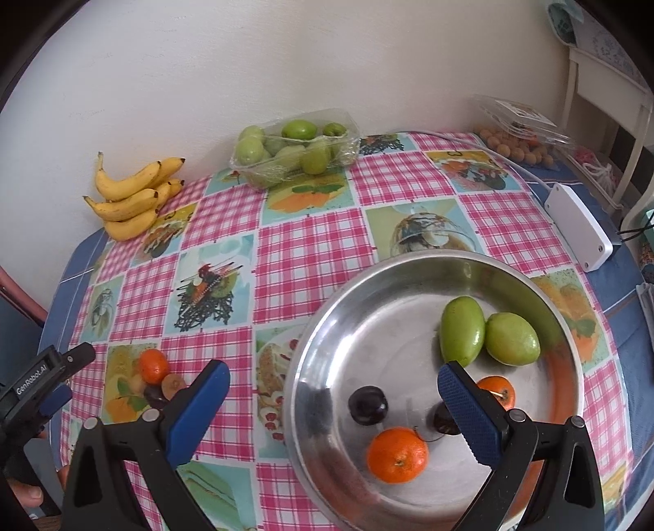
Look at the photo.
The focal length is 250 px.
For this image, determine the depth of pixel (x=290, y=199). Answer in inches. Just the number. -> 12.2
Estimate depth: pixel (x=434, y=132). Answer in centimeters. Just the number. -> 36.1
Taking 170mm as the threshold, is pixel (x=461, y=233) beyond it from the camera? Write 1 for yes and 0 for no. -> 1
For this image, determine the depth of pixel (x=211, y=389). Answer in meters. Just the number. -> 0.086
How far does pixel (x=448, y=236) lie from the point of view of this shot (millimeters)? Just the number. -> 242
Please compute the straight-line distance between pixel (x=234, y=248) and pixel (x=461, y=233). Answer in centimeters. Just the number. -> 26.2
